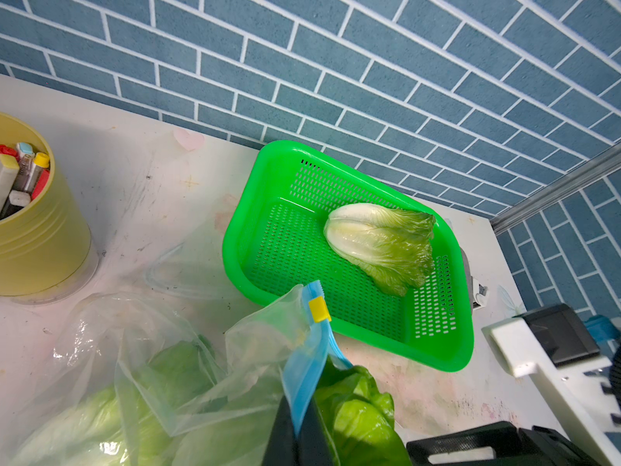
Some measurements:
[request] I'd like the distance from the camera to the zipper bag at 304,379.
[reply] around 0.08 meters
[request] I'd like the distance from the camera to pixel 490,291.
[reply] around 0.62 meters
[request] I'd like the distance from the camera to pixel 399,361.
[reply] around 0.43 meters
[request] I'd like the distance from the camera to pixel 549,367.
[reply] around 0.14 meters
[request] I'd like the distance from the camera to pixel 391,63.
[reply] around 0.43 meters
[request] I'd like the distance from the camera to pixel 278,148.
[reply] around 0.41 meters
